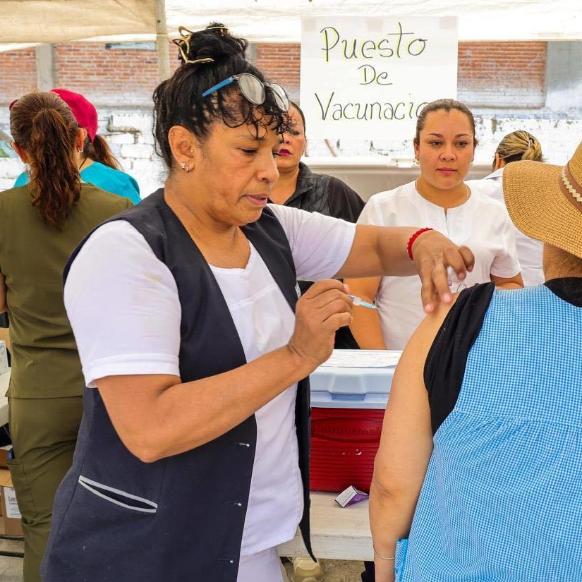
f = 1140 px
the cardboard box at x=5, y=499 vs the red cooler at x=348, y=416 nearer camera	the red cooler
